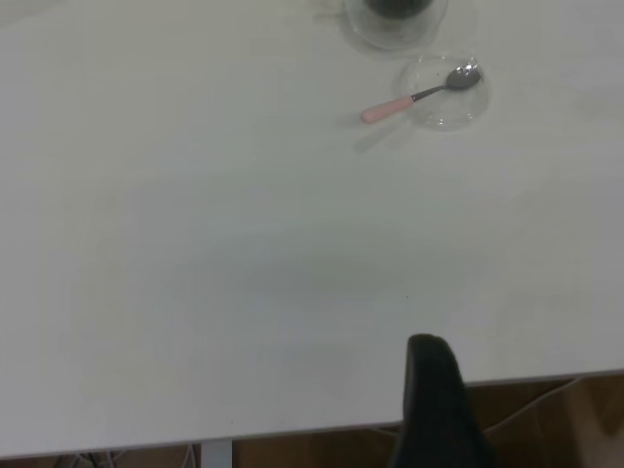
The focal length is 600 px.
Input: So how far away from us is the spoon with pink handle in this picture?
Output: 58.1cm
